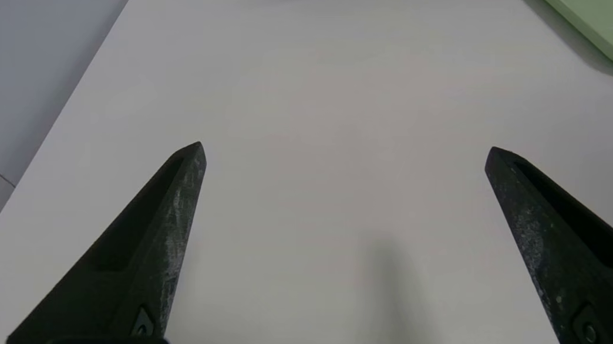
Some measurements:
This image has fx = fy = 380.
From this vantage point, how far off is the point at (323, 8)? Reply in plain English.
0.375 m or so.
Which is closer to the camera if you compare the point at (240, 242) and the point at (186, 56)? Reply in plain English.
The point at (240, 242) is nearer.
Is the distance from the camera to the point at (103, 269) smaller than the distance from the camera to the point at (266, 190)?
yep
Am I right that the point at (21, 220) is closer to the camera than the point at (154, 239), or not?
nope
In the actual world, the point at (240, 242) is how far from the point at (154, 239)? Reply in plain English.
The distance is about 0.132 m.
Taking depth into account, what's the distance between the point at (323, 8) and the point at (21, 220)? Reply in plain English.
Estimated: 0.310 m.
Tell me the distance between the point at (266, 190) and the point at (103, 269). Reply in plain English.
It's about 0.159 m.
